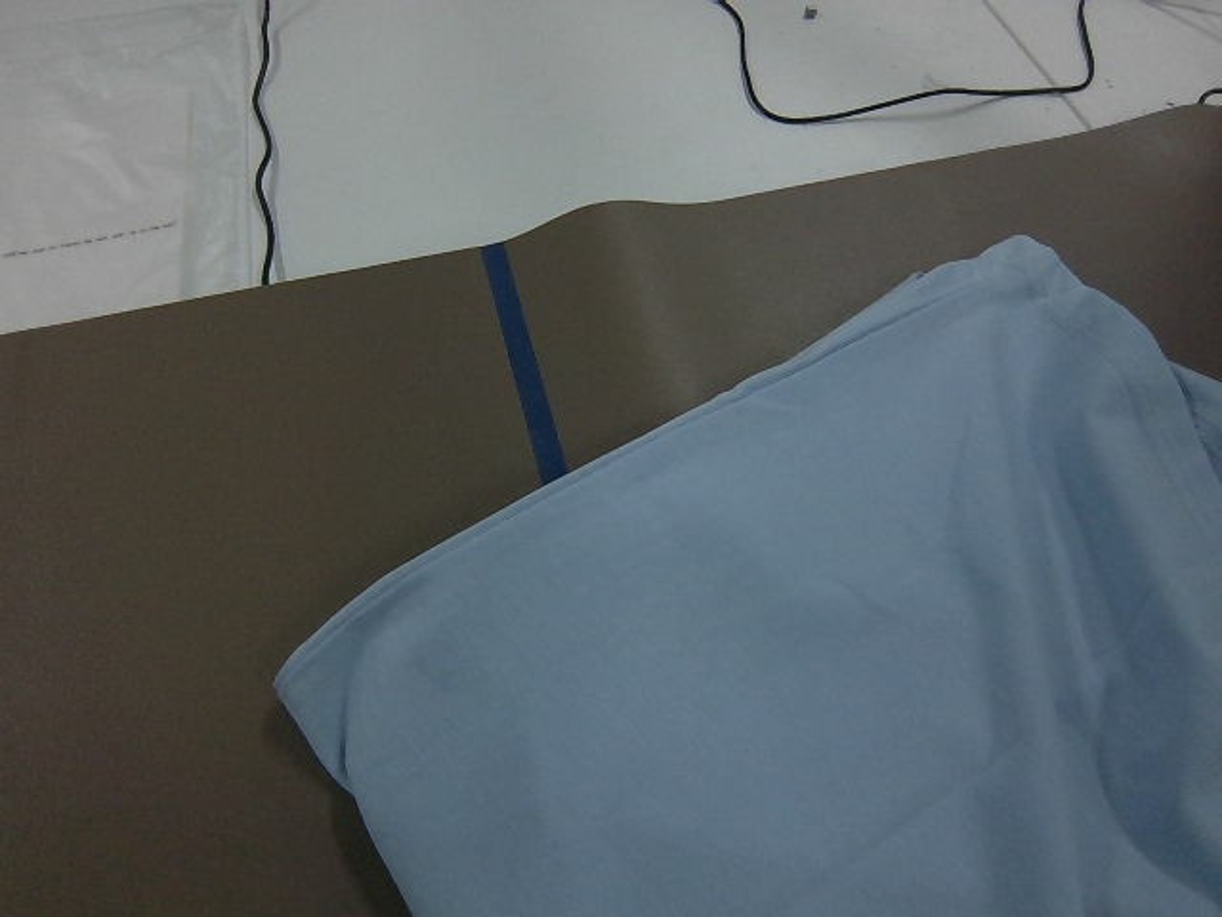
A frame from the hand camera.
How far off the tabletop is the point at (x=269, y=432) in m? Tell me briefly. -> Its height is 0.000 m.
